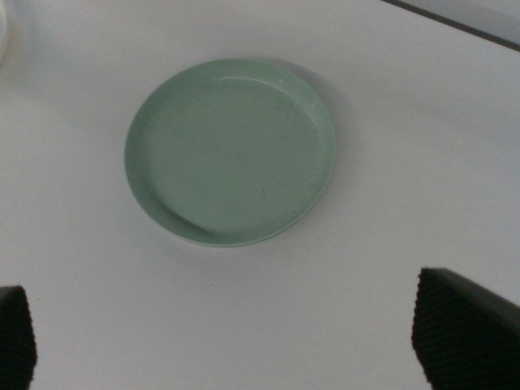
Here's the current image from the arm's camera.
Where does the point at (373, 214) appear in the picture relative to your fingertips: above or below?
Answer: above
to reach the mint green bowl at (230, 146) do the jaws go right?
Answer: yep
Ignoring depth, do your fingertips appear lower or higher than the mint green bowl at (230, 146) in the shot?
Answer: lower
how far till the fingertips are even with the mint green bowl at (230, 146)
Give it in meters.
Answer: 0.331m
